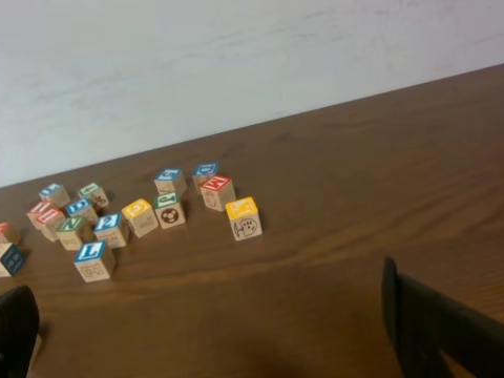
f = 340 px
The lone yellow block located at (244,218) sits 35.4 centimeters from the camera.
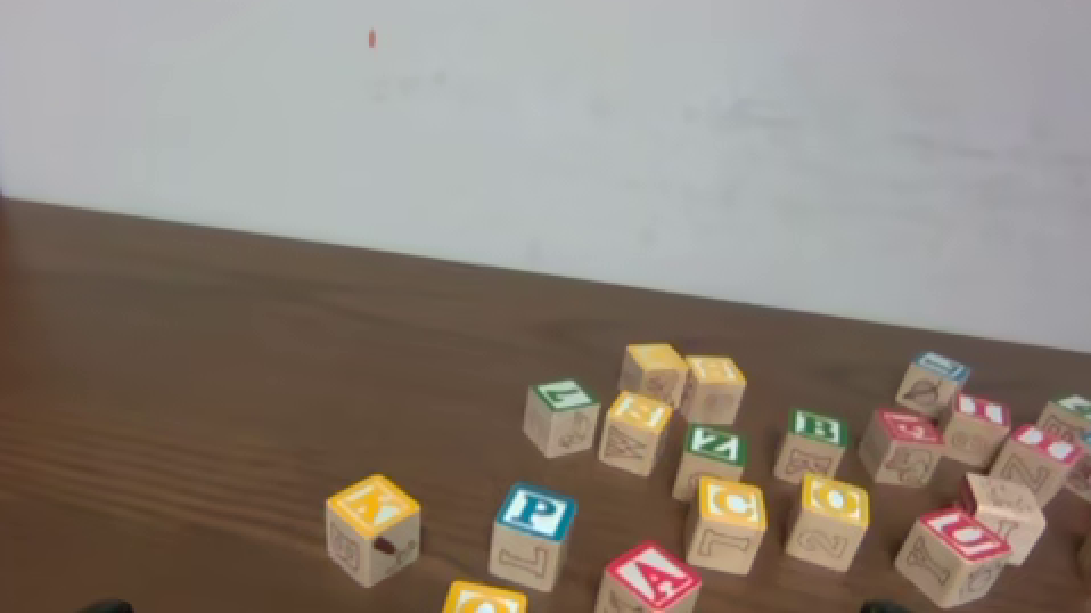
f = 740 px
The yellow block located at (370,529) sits 30.3 centimeters from the camera.
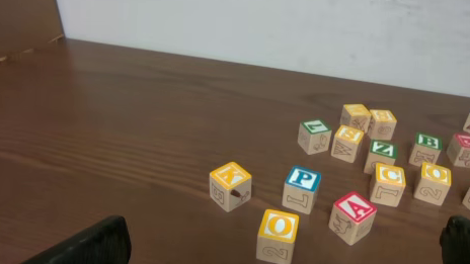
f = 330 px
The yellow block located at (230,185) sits 30.4 centimeters from the camera.
